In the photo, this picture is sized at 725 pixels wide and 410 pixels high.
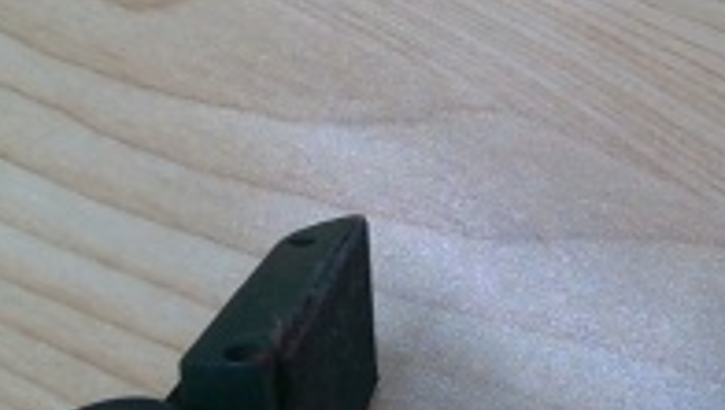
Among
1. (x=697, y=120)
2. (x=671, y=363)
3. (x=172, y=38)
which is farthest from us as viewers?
(x=172, y=38)

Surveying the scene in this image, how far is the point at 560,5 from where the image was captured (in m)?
0.140

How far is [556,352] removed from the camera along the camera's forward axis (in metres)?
0.106

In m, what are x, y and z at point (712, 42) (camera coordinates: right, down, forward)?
(0.060, -0.028, 0.131)

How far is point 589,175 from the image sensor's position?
12.1 centimetres

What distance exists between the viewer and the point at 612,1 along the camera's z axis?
0.139 meters

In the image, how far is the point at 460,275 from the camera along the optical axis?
115 mm

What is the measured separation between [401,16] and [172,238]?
0.054 meters

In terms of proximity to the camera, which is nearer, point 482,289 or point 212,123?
point 482,289

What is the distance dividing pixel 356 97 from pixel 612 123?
0.042 m

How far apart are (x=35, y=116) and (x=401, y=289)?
6.9 cm

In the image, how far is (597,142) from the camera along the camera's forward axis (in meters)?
0.124

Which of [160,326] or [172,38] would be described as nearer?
[160,326]

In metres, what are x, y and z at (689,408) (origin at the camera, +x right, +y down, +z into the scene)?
(0.043, 0.027, 0.099)

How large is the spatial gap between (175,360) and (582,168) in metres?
0.065

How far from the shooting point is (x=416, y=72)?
0.137 metres

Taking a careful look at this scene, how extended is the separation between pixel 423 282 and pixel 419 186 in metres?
0.017

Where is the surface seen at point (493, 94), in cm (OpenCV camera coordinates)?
(2.2, -1.8, 13.2)

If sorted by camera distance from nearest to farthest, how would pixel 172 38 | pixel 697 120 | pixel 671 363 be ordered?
pixel 671 363, pixel 697 120, pixel 172 38

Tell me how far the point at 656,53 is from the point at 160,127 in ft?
0.270

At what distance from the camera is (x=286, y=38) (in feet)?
0.476

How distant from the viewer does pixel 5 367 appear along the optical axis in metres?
0.120

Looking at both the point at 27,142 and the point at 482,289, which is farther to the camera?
the point at 27,142
